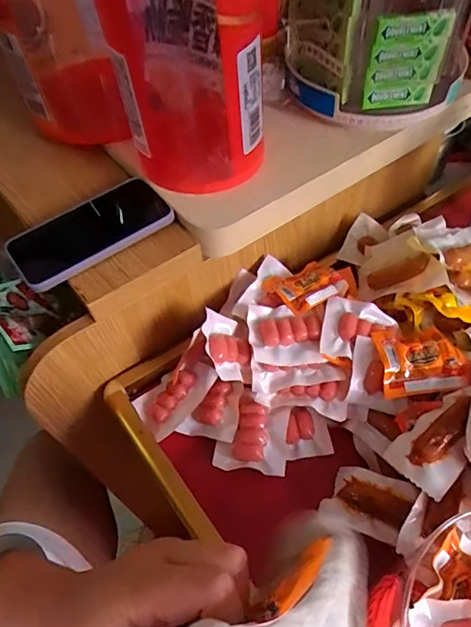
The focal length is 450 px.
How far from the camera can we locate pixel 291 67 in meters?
0.58

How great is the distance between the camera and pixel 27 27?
0.55 meters

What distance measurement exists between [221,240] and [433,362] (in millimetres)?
239

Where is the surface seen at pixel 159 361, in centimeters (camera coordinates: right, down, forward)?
(-8.3, 5.8, 50.2)

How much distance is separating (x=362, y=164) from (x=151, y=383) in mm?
342

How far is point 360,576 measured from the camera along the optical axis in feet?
0.68

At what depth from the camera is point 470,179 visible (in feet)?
2.25

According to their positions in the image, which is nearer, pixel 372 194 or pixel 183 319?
pixel 183 319

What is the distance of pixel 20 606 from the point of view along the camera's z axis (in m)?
0.23

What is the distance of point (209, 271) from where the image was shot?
487 millimetres

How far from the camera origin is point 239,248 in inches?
18.91

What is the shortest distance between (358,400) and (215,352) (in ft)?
0.49

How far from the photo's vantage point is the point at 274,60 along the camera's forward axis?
1.899 feet

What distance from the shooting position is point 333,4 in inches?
18.50

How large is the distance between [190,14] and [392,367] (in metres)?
0.41

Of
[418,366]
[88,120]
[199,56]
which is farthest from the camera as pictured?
[88,120]

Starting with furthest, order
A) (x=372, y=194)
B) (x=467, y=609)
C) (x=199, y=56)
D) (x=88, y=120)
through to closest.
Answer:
(x=88, y=120) → (x=372, y=194) → (x=199, y=56) → (x=467, y=609)

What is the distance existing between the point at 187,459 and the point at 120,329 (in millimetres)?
147

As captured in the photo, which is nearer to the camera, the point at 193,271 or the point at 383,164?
the point at 193,271

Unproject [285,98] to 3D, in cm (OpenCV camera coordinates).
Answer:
(6.3, -25.3, 58.2)

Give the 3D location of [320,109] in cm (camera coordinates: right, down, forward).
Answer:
(9.8, -22.6, 54.3)

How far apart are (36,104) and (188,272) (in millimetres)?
252
